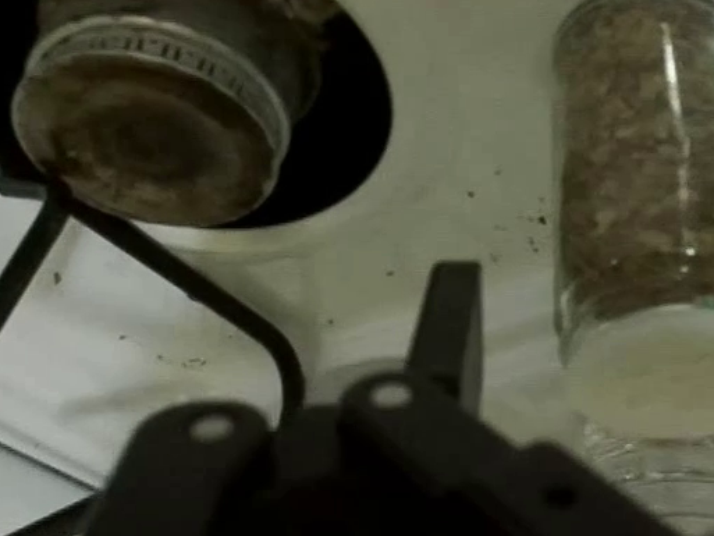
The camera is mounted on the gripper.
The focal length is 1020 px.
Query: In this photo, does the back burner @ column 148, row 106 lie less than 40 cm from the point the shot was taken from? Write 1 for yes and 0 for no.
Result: 1
